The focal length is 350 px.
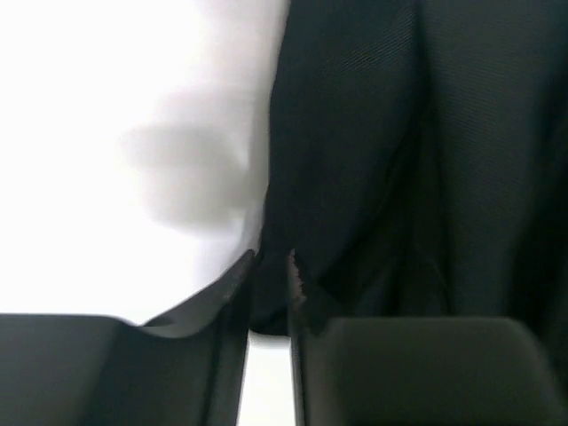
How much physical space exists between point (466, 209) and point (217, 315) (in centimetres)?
11.8

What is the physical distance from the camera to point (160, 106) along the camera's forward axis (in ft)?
0.406

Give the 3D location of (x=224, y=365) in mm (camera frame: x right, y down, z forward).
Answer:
(-12, 31, 73)

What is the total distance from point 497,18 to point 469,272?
0.102m

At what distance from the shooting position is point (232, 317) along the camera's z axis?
85 millimetres

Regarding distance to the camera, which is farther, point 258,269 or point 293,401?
point 258,269

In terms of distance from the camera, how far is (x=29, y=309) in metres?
0.146

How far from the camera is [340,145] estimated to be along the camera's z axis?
0.474 ft

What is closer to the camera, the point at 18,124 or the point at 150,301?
the point at 18,124

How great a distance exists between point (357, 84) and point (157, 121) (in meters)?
0.076

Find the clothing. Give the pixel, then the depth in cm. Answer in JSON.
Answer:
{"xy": [398, 134], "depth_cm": 14.5}

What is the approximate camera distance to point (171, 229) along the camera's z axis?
15.1 cm

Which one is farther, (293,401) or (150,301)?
(150,301)

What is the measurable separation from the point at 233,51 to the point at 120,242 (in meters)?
0.089

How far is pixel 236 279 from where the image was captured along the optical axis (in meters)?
0.108

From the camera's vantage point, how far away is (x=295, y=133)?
14.3 cm

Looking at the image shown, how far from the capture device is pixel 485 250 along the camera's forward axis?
0.152m

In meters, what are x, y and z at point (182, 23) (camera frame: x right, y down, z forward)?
(-0.033, -0.063, 0.113)
